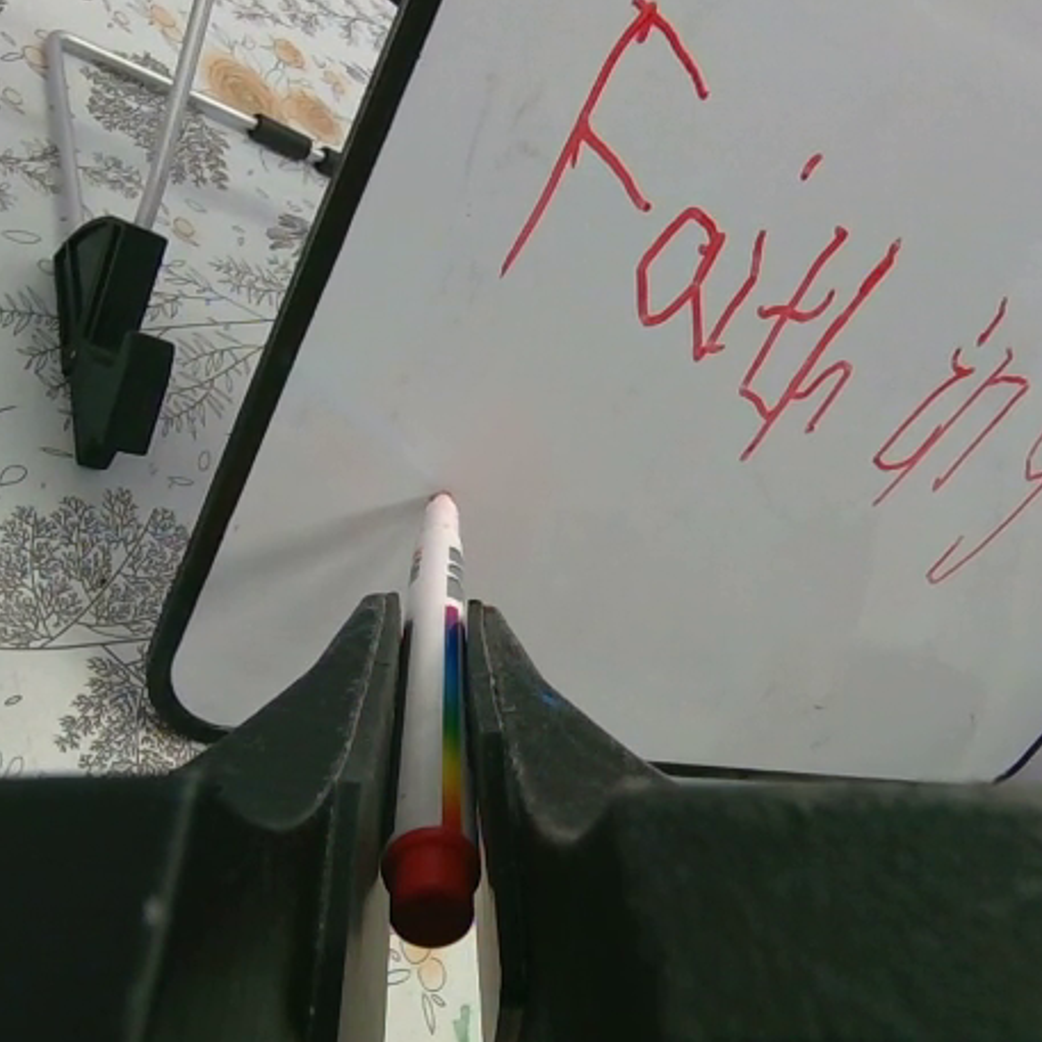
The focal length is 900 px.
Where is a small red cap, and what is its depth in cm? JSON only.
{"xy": [432, 865], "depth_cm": 8.6}
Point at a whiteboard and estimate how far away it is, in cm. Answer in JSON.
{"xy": [792, 402], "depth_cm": 25.1}
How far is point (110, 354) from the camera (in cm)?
23.7
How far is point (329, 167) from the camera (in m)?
0.388
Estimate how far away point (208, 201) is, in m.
0.328
